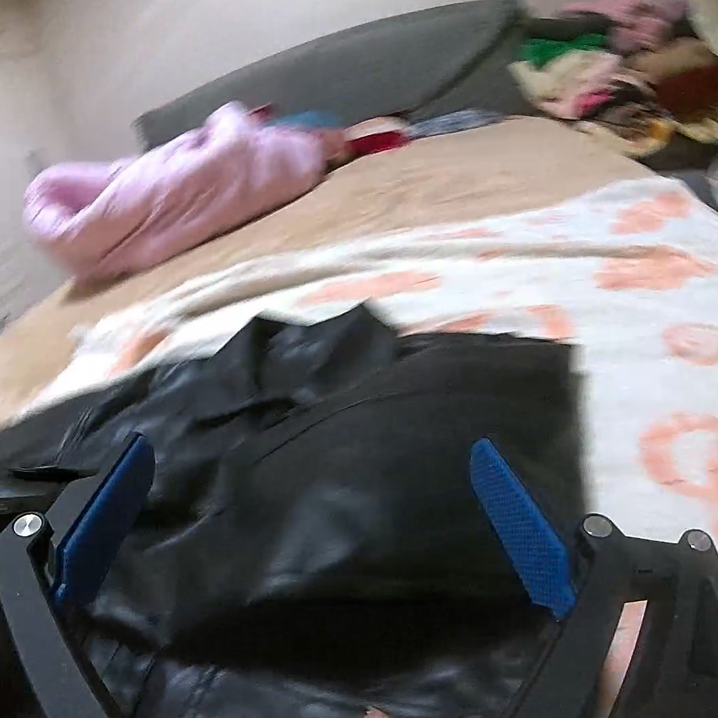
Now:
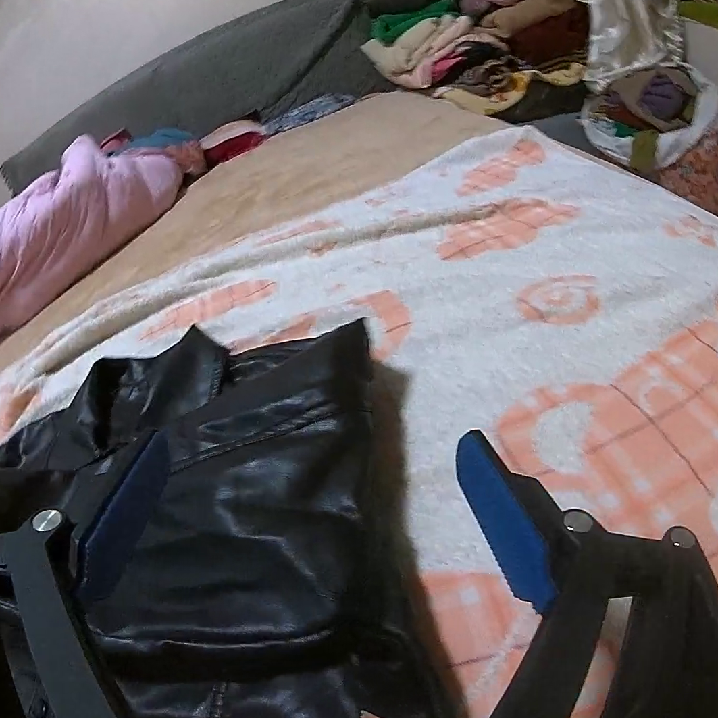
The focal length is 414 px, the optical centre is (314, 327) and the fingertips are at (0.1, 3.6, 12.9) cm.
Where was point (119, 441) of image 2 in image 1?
[278, 394]
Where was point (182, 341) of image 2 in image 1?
[350, 314]
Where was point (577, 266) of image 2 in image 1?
[713, 317]
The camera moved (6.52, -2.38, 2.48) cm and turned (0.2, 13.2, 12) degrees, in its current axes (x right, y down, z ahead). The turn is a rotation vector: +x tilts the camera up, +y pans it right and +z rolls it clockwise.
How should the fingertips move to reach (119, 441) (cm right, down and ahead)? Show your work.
Same point in image 1: (278, 394)
Lens distortion: too large to triangulate
Depth: about 30.4 cm
Right of the camera: about -16.0 cm
Down from the camera: about 9.4 cm
From the fingertips = (right, down, depth) - fingertips = (-16.0, 9.4, 30.4) - (0.1, 3.6, 12.9) = (-16.1, 5.8, 17.5) cm
If I closed now, would that point be between the fingertips? no
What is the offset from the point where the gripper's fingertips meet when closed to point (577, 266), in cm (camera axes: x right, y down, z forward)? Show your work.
Same point in image 1: (713, 317)
Lens distortion: too large to triangulate
Depth: about 27.1 cm
Right of the camera: about 20.3 cm
Down from the camera: about -4.7 cm
From the fingertips = (right, down, depth) - fingertips = (20.3, -4.7, 27.1) - (0.1, 3.6, 12.9) = (20.2, -8.3, 14.2) cm
If I closed now, would that point be between the fingertips? no
